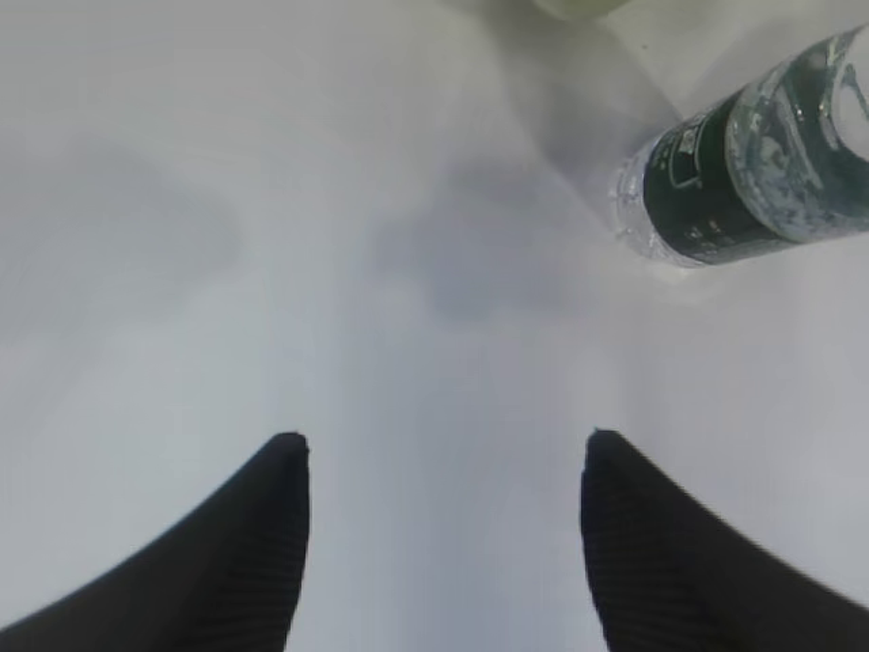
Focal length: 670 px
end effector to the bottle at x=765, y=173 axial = 92mm
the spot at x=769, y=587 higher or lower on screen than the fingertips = lower
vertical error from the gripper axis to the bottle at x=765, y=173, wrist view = up by 39mm
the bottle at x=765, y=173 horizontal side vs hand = right
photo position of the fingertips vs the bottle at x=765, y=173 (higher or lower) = lower
